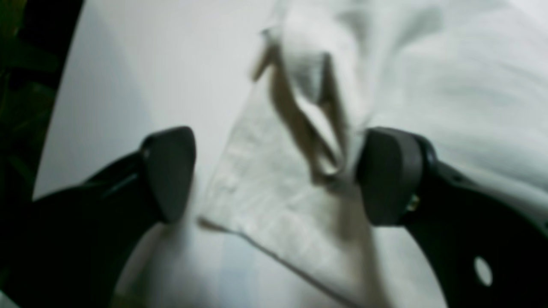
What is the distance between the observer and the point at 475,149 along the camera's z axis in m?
0.118

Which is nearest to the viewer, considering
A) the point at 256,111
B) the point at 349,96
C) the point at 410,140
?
the point at 410,140

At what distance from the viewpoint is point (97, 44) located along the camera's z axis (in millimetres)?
166

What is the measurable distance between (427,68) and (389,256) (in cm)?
10.3

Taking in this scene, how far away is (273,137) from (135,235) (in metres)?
0.084

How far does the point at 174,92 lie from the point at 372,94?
4.80 inches

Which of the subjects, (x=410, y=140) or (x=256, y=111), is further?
(x=256, y=111)

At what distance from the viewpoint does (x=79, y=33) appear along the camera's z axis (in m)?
0.170

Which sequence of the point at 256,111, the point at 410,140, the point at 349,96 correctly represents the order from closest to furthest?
the point at 410,140 < the point at 349,96 < the point at 256,111

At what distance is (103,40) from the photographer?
166 millimetres

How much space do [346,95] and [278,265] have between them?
0.101 metres

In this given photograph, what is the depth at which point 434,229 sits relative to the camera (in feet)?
0.223

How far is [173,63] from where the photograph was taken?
154 millimetres

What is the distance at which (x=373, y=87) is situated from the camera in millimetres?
108

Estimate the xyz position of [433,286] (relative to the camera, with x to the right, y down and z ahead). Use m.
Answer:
(0.082, 0.069, 0.122)

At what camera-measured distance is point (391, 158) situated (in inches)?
2.92

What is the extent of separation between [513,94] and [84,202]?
182 millimetres

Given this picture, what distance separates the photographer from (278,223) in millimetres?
136

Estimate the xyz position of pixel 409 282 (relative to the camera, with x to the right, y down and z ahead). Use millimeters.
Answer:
(70, 68, 124)

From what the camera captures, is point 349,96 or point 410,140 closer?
point 410,140

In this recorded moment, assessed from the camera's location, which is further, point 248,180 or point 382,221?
point 248,180

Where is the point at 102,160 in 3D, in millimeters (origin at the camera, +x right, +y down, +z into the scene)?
(-124, 3, 162)

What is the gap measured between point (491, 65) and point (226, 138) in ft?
0.489
